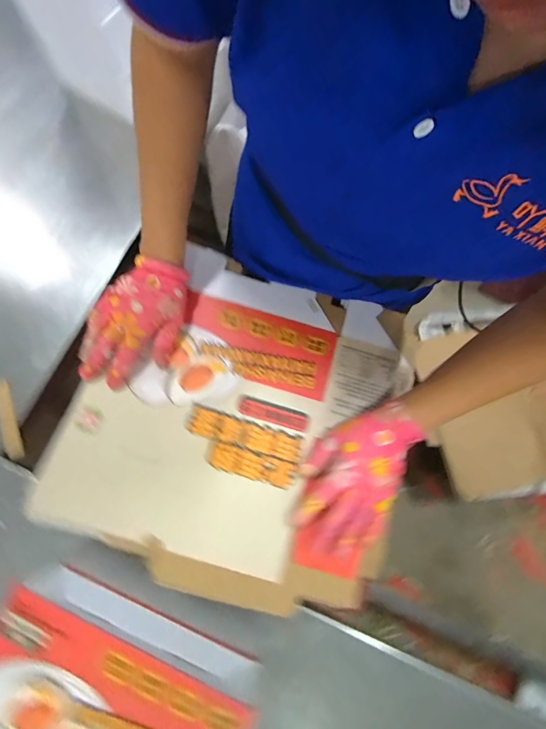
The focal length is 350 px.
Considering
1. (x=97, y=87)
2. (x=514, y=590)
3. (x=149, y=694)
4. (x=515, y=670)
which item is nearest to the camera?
(x=149, y=694)

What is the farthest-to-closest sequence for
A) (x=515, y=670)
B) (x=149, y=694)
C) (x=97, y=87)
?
(x=515, y=670) > (x=97, y=87) > (x=149, y=694)

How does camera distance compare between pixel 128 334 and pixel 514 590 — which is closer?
pixel 128 334

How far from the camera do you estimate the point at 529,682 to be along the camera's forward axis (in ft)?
3.36

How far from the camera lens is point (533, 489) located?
1041mm

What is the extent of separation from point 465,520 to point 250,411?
4.007 ft

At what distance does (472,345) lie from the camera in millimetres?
395

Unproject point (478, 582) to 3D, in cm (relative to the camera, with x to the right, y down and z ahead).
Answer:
(67.9, 71.9, 115.8)

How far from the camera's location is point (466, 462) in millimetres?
1050

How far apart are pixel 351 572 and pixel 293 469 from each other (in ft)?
0.40

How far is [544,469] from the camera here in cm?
101.5

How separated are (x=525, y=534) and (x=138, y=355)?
4.800 ft

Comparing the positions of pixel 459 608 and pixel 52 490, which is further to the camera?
pixel 459 608

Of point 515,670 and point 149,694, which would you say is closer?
point 149,694

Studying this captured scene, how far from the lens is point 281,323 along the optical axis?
1.517 feet

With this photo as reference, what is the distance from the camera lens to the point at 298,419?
424mm

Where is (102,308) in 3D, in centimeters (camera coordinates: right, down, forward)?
(-20.4, -6.6, 41.5)

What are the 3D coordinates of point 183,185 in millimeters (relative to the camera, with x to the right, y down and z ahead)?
(-102, -202, 393)

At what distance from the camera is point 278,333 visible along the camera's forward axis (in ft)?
1.49

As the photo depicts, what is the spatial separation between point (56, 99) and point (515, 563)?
1.78m

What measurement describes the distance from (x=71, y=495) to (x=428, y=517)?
1333 millimetres

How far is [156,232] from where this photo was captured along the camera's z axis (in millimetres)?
402

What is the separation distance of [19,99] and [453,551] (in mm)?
1664
